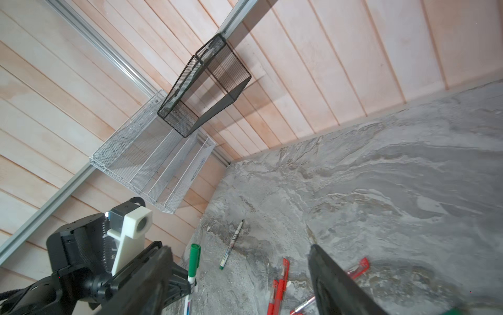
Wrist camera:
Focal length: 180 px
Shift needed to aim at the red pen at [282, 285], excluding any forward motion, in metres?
right: 0.076, down: 0.268
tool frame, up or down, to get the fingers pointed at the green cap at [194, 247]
down
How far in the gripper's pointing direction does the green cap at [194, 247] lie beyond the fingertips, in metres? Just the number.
0.114
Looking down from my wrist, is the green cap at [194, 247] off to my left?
yes
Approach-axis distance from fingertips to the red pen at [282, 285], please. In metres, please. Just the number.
0.133
